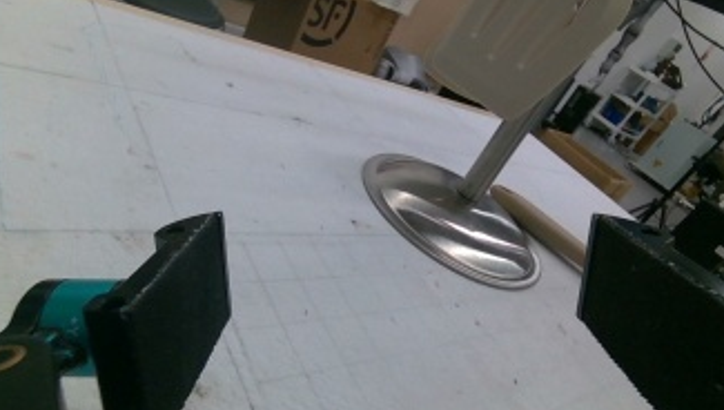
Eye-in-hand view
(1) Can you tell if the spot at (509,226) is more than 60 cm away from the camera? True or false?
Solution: False.
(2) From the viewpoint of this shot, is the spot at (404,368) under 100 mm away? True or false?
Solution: False.
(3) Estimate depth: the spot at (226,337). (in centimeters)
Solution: Roughly 17.4 cm.
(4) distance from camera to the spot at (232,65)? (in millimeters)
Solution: Roughly 392 mm.
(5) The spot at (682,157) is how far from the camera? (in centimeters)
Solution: Roughly 459.6 cm.
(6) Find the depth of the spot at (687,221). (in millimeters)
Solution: Roughly 2937 mm.
